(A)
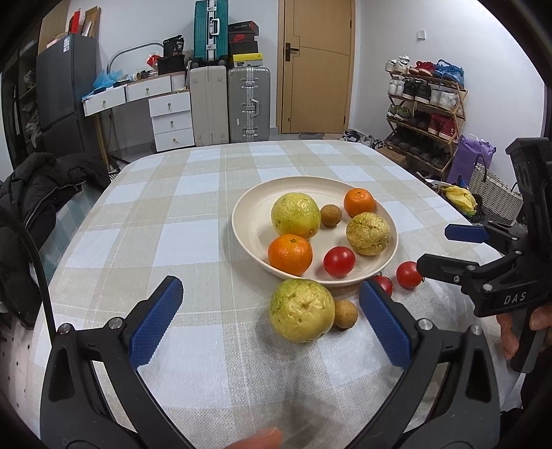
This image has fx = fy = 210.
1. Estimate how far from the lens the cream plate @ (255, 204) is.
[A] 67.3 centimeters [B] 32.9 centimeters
[B] 32.9 centimeters
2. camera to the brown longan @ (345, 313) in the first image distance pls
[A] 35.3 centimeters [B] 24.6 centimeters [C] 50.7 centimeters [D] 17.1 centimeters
[D] 17.1 centimeters
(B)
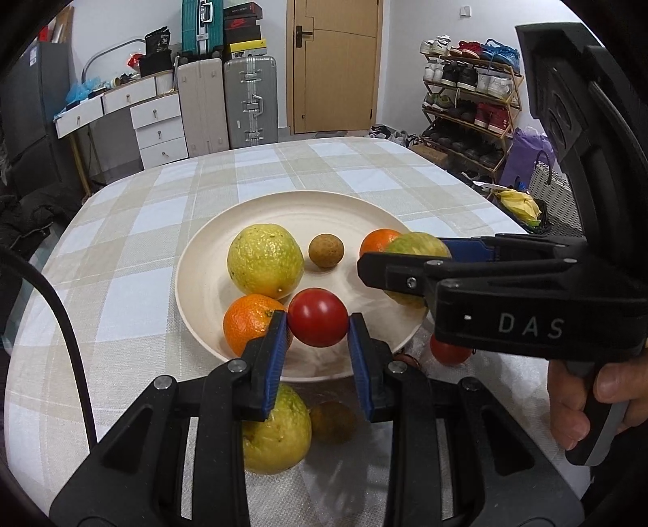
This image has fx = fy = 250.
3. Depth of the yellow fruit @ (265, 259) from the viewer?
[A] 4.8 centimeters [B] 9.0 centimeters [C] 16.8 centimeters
[C] 16.8 centimeters
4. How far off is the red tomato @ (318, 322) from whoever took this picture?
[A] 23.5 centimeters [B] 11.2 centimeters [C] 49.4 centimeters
[B] 11.2 centimeters
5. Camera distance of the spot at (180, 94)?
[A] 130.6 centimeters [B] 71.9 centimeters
[A] 130.6 centimeters
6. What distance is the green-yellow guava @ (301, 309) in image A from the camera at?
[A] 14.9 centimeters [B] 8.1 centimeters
[A] 14.9 centimeters
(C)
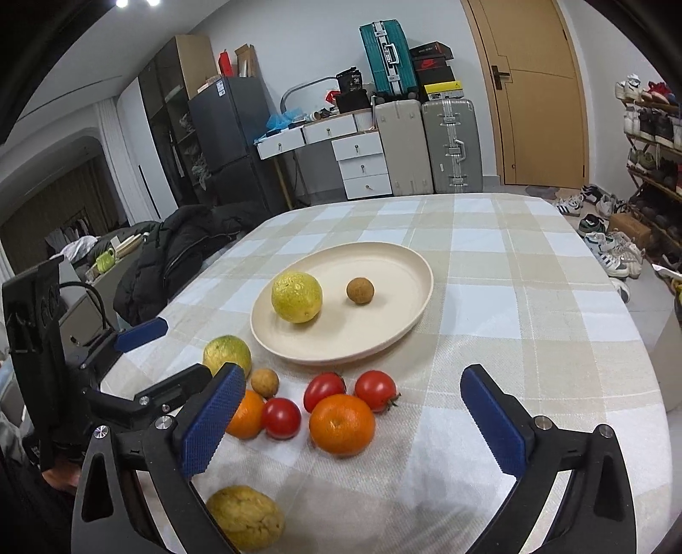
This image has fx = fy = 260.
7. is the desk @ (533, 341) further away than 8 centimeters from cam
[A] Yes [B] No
[A] Yes
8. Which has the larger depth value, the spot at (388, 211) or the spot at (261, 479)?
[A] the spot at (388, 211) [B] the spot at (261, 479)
[A] the spot at (388, 211)
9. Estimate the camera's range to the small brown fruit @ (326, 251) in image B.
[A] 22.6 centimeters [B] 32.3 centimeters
[A] 22.6 centimeters
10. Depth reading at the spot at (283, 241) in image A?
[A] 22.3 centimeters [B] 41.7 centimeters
[A] 22.3 centimeters
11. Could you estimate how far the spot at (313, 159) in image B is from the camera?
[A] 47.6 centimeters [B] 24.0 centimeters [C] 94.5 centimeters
[A] 47.6 centimeters
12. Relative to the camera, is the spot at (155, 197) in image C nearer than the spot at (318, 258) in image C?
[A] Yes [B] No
[B] No
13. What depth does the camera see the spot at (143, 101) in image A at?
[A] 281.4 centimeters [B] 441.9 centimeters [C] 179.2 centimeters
[C] 179.2 centimeters
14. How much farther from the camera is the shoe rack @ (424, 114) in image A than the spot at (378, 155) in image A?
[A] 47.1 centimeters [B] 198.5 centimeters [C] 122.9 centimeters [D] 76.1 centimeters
[D] 76.1 centimeters
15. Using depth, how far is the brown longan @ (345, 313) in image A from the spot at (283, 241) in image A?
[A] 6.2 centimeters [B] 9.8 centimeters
[B] 9.8 centimeters
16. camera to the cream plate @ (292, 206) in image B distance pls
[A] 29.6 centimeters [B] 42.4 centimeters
[A] 29.6 centimeters
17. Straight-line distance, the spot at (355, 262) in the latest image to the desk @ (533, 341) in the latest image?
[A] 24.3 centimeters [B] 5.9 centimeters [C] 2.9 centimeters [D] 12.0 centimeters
[A] 24.3 centimeters
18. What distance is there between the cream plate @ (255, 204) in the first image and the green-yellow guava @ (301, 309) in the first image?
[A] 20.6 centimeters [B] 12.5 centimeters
[A] 20.6 centimeters
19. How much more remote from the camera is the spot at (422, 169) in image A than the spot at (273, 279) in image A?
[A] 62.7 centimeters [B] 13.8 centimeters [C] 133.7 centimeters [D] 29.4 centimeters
[C] 133.7 centimeters
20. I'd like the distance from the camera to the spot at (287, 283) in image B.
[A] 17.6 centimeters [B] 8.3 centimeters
[A] 17.6 centimeters
